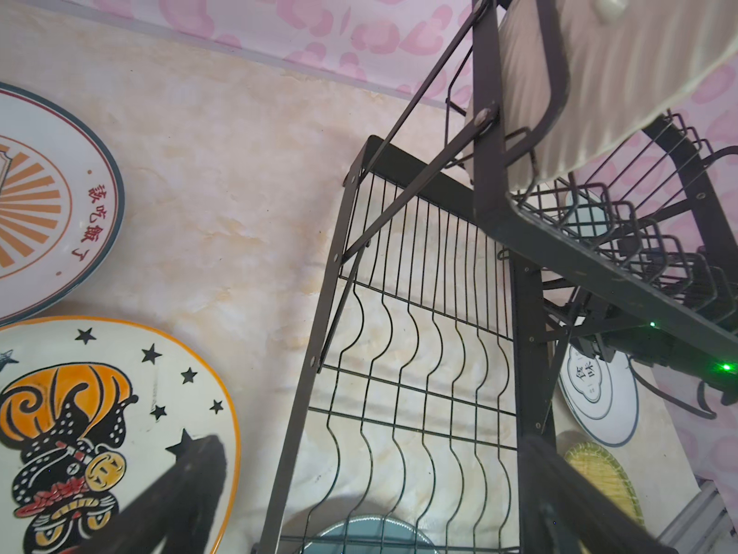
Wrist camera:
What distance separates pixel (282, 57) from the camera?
43.8 cm
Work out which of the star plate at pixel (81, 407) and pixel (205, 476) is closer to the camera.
pixel (205, 476)
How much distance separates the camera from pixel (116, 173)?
27.2 cm
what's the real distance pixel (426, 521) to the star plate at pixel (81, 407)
31.7 cm
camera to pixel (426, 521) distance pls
31.4 cm
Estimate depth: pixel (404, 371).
35.2 cm
